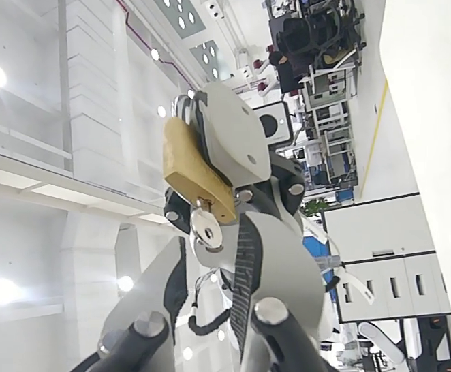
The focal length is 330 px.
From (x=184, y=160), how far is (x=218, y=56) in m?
7.247

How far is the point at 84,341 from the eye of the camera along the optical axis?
348.5 cm

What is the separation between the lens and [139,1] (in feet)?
20.692

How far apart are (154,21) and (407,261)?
6261 mm

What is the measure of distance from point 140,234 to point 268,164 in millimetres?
4848

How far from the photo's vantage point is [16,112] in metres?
3.870

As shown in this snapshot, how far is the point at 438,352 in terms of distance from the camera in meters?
2.551

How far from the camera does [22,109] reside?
12.912 ft

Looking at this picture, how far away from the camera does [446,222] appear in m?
0.473

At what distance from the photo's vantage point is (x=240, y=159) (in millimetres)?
164

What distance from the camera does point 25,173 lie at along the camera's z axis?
3.223 m

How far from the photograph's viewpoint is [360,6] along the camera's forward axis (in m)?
4.638

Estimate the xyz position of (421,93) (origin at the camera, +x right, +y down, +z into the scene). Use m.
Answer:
(0.253, -0.118, 0.466)

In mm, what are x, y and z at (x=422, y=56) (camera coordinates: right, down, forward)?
(235, -154, 435)

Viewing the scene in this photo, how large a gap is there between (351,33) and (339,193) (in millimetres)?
2394

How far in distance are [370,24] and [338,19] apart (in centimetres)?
62.0

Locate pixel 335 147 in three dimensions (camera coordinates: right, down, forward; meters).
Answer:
(1.849, -0.630, 5.884)

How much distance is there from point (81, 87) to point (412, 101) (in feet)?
15.009
